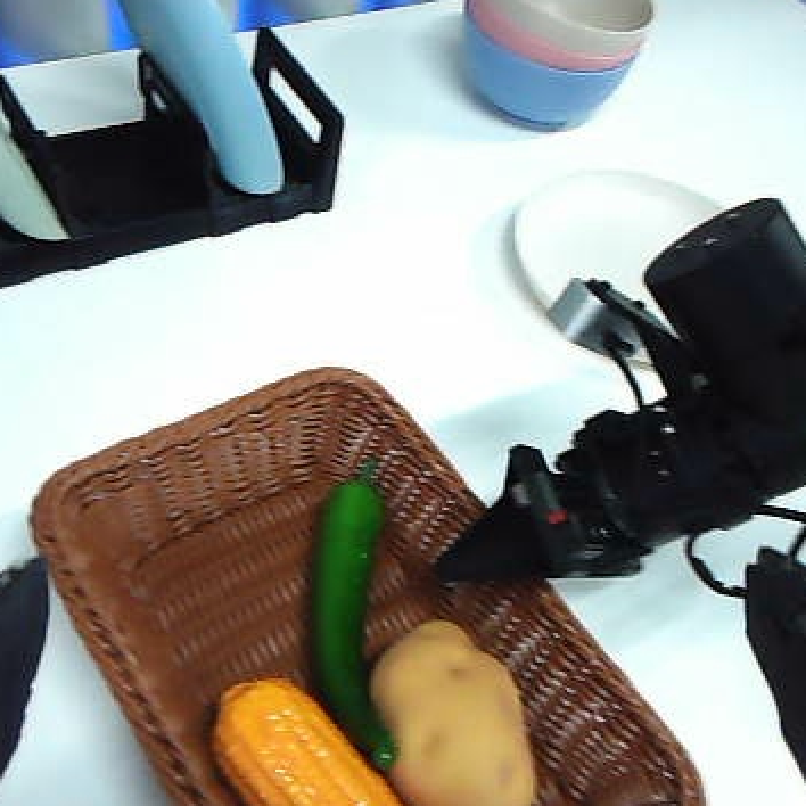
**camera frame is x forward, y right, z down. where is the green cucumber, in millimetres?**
(510, -28, 107)

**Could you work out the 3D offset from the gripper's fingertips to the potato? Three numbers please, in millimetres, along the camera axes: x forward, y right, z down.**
(307, 22, 121)

